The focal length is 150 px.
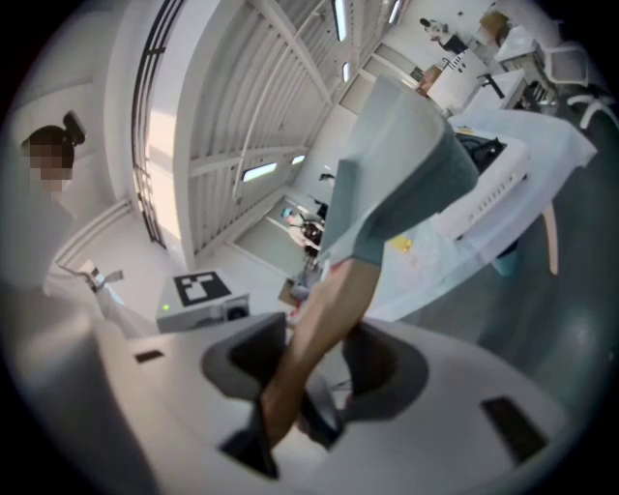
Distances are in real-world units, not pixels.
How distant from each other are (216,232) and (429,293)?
370.8 cm

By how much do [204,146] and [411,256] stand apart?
2.348 metres

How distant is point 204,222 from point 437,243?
10.362 feet

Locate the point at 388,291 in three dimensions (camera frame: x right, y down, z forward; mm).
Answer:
(242, 161, 432)

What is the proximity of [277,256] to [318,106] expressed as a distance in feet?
15.531

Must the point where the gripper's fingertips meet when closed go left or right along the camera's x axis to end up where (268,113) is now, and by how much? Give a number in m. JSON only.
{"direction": "left", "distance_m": 0.832}

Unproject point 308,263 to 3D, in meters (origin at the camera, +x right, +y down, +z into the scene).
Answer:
(-0.164, 0.602, 4.083)

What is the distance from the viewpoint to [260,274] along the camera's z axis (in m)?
3.188

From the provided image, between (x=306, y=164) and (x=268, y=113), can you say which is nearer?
(x=268, y=113)

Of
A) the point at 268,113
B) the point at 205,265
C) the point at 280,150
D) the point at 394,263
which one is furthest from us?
the point at 280,150

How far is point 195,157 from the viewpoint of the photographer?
1.382 meters

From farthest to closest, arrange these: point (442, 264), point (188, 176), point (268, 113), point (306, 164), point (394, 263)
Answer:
point (306, 164) > point (268, 113) > point (188, 176) > point (394, 263) > point (442, 264)

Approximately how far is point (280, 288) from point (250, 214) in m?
2.378

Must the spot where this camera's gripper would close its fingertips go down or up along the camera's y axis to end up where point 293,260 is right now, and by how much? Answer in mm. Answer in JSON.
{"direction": "down", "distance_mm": 465}

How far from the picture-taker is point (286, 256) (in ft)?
13.251

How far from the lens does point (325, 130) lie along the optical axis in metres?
4.313

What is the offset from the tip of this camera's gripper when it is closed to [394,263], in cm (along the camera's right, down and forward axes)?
(27.9, 1.9, 34.9)

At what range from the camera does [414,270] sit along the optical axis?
1.193ft

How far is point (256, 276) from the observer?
311.1cm

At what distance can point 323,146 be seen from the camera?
4.562 meters

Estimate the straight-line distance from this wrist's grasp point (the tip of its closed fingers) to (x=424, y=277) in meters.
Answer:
0.369

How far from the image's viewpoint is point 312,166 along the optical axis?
4.888m

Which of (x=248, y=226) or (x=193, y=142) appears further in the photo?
(x=248, y=226)

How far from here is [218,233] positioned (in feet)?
10.138

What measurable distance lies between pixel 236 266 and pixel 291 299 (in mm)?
1433

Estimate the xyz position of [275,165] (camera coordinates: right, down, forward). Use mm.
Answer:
(-885, -1749, 3057)

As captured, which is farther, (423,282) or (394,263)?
(394,263)
